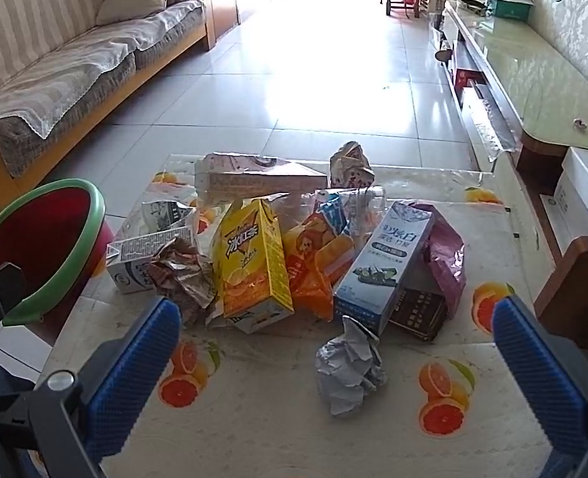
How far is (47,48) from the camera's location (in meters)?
1.517

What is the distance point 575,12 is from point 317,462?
1.613m

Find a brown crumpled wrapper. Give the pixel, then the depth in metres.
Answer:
(181, 276), 0.365 metres

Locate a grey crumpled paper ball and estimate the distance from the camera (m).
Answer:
(348,369), 0.306 m

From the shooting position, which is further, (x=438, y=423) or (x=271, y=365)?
(x=271, y=365)

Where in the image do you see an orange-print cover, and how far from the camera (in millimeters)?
(240, 447), 302 millimeters

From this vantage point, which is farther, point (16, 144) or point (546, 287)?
point (16, 144)

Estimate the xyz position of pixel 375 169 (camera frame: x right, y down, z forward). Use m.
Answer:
(0.124, -0.106, 0.566)

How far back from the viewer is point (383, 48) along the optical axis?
221.4 cm

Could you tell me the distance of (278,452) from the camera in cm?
29.7

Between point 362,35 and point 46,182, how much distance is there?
225.0 cm

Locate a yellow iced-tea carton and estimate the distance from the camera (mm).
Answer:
[249, 264], 365 mm

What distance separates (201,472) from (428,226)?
0.335 meters

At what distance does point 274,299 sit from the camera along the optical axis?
12.96 inches

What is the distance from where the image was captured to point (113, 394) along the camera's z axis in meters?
0.078

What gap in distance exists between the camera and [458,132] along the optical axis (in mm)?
1449

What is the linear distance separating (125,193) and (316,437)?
121.4cm

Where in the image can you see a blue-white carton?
(389, 264)

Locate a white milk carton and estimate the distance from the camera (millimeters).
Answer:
[131,264], 401 millimeters

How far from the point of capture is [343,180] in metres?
0.491

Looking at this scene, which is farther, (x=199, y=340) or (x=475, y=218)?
(x=475, y=218)

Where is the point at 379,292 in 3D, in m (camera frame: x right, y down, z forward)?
(0.075, 0.048, 0.330)

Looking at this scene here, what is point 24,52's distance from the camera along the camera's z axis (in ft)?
4.517
